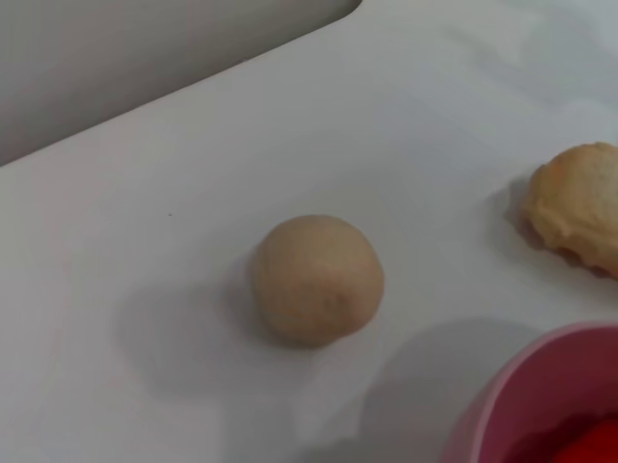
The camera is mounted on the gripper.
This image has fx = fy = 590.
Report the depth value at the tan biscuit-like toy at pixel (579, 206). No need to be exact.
29 cm
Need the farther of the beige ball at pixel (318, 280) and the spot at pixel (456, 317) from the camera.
The spot at pixel (456, 317)
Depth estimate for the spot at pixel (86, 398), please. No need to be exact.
26 cm
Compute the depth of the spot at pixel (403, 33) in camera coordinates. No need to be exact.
40 cm
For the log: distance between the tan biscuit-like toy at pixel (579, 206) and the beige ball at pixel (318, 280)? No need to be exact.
14 cm
